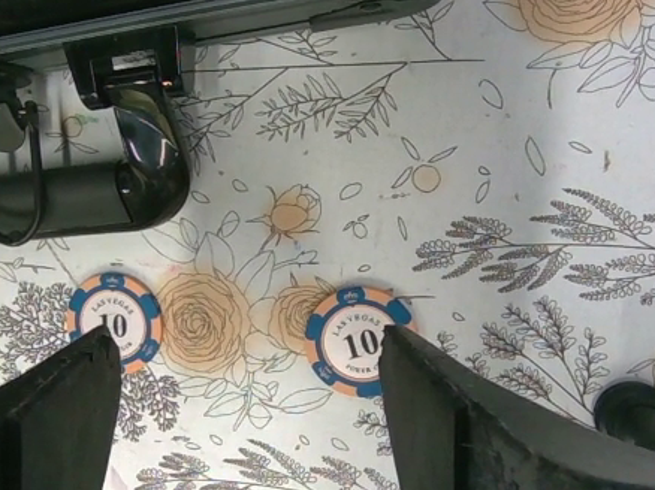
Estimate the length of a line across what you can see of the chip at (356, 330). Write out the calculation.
True size ≈ 3.8 cm
Endpoints: (330, 386), (376, 290)
Size in the image = √((376 − 330)² + (386 − 290)²) = 106 px
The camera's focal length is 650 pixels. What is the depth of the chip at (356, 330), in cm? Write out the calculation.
Distance from the camera = focal length × true size / size in the image = 650 × 3.8 / 106 = 23.3 cm
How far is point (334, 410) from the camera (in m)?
0.236
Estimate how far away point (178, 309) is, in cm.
24.5
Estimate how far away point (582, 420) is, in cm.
21.6
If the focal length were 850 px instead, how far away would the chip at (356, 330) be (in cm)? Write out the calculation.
Distance from the camera = focal length × true size / size in the image = 850 × 3.8 / 106 = 30.5 cm
